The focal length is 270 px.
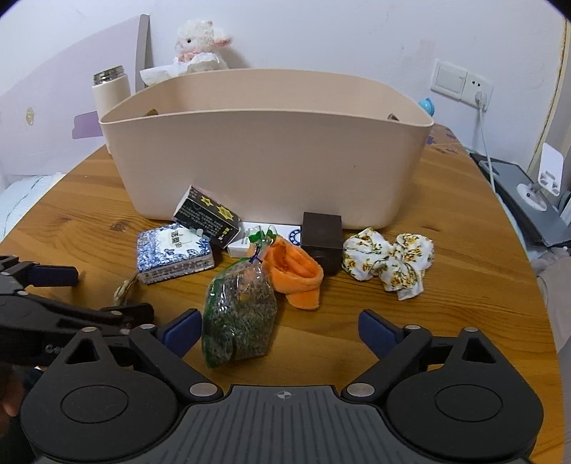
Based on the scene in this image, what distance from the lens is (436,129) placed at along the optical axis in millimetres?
525

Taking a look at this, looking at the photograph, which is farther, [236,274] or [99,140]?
[99,140]

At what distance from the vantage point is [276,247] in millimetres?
181

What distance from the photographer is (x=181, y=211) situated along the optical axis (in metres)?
0.191

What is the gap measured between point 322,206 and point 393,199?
0.064 metres

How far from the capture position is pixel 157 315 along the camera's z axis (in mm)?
184

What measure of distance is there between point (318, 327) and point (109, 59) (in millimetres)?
913

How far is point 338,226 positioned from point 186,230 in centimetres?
12.6

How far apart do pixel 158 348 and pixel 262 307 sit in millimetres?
98

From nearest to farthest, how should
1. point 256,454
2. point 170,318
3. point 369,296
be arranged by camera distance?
point 256,454 < point 170,318 < point 369,296

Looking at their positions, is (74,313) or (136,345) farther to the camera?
(74,313)

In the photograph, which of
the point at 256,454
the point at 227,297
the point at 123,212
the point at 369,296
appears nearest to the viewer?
the point at 256,454

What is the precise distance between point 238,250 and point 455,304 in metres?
0.195

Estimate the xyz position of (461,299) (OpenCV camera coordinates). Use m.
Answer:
(0.159, 0.044, 0.201)

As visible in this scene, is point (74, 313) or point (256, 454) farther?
point (74, 313)

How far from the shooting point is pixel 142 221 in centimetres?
25.8

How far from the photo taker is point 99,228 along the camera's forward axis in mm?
250

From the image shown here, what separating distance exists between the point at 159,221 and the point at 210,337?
16.2 centimetres

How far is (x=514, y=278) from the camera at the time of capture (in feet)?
0.712

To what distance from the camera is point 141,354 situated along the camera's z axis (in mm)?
70

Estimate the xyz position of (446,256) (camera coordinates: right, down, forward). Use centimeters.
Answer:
(16.4, 0.6, 23.7)

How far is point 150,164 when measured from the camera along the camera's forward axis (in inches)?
7.51

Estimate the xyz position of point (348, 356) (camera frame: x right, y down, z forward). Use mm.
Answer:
(43, 72, 169)
